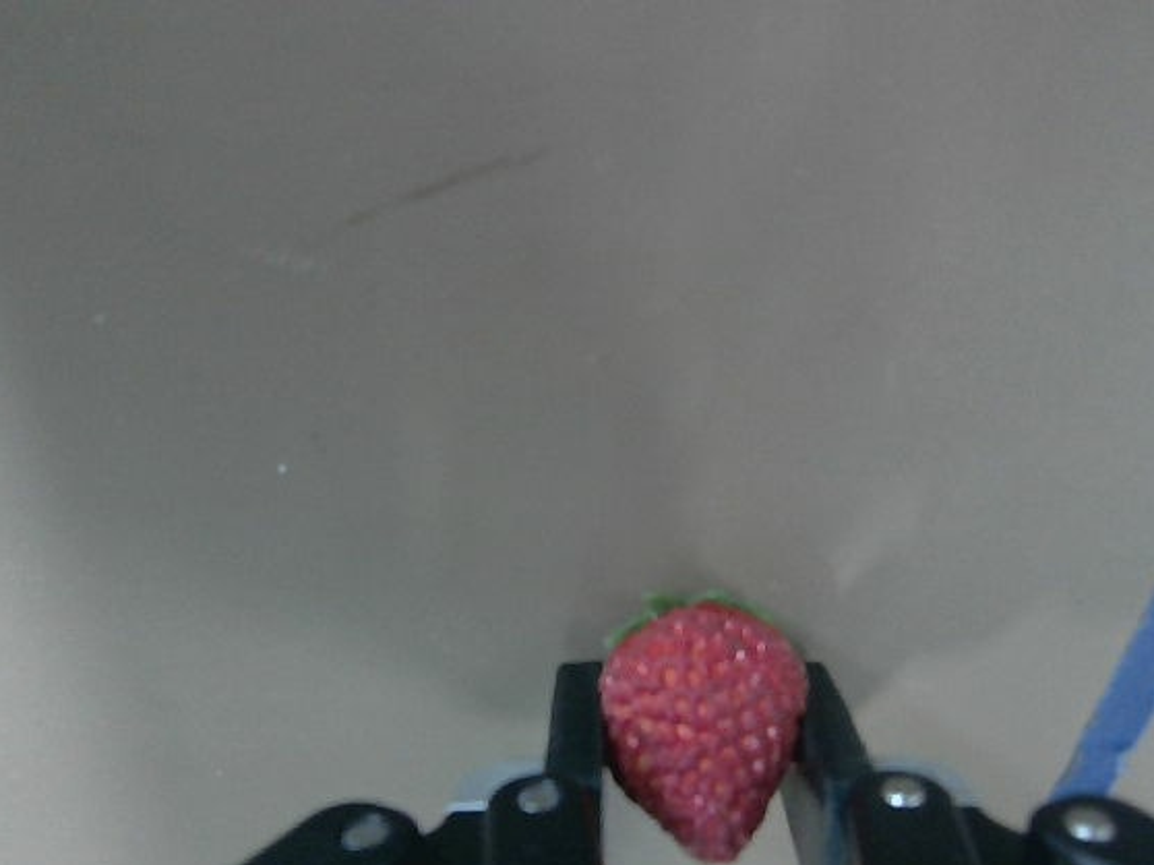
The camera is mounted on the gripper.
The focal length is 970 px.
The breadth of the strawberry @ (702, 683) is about 28 mm.
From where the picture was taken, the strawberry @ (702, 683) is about 131 mm away.
